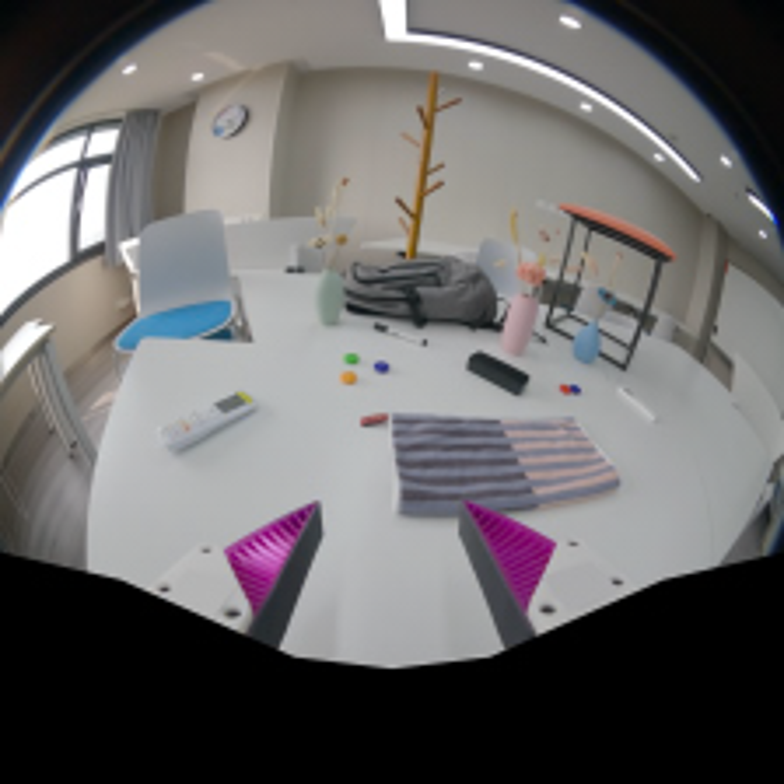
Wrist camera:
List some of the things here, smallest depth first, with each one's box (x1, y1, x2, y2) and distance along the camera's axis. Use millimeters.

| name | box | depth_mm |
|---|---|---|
| white remote control | [158, 392, 256, 452] | 349 |
| striped cloth | [392, 413, 620, 518] | 392 |
| black case | [466, 354, 528, 396] | 591 |
| pink vase | [500, 294, 539, 357] | 691 |
| green vase | [315, 270, 346, 326] | 701 |
| blue vase | [574, 318, 602, 364] | 741 |
| gray backpack | [343, 256, 500, 329] | 769 |
| blue chair | [116, 210, 238, 354] | 924 |
| blue chair | [476, 238, 536, 301] | 1694 |

